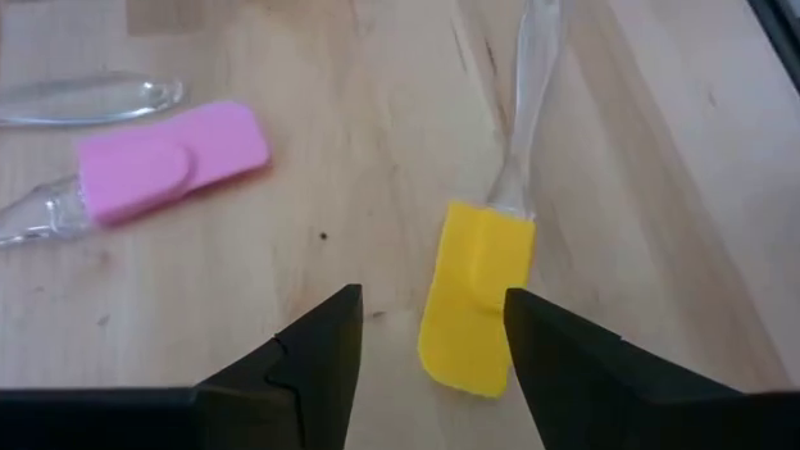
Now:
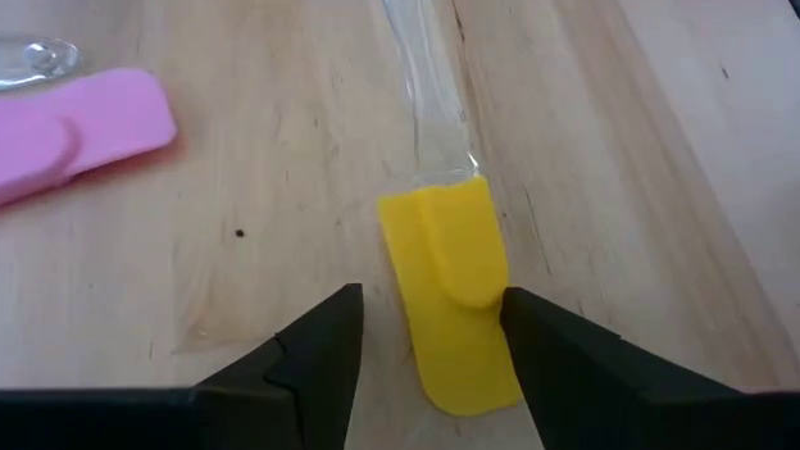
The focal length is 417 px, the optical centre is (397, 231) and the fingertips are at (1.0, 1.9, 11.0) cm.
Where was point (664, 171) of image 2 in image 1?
[663, 187]
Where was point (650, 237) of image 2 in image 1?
[653, 242]
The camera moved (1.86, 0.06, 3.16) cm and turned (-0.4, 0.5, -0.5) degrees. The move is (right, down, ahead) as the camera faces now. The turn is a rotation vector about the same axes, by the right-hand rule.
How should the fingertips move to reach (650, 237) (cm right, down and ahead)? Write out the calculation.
Same point in image 1: (653, 242)
Lens distortion: small
Corrected for the turn = (653, 242) rotated by (0.4, -0.5, 0.5) degrees = (648, 241)
Shift in y = 241 - 237 = 4 px, too small to triangulate
Depth by eye ≈ 11.4 cm
Right of the camera = (x - centre x) · depth / focal length = (650 - 397) · 11.4 / 417 = 6.9 cm
Down from the camera = (y - centre y) · depth / focal length = (237 - 231) · 11.4 / 417 = 0.2 cm
Offset = (right, down, depth) - fingertips = (6.9, 0.2, 11.4) - (1.0, 1.9, 11.0) = (5.9, -1.7, 0.4) cm
Would the fingertips close on that exact spot? no
